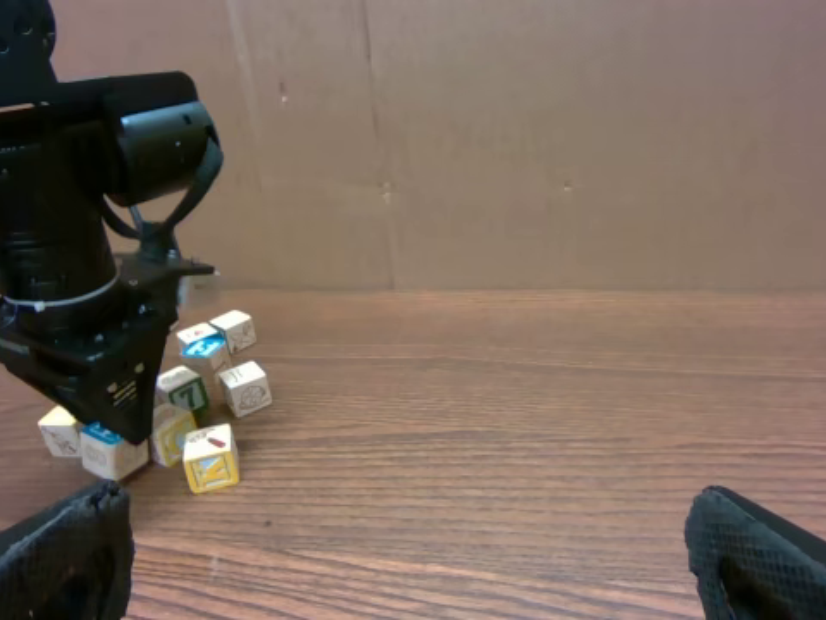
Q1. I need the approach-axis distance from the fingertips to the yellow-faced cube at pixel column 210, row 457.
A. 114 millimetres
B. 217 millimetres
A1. B. 217 millimetres

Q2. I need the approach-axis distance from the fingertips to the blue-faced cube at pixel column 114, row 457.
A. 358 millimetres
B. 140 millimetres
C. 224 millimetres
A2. C. 224 millimetres

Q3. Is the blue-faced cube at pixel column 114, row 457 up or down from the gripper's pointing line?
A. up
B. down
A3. B. down

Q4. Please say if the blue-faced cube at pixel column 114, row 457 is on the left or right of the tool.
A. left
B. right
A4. A. left

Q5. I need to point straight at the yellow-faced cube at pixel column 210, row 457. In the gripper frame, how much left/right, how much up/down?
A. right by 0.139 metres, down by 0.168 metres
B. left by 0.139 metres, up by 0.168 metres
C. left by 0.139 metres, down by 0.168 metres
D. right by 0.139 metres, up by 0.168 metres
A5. C. left by 0.139 metres, down by 0.168 metres

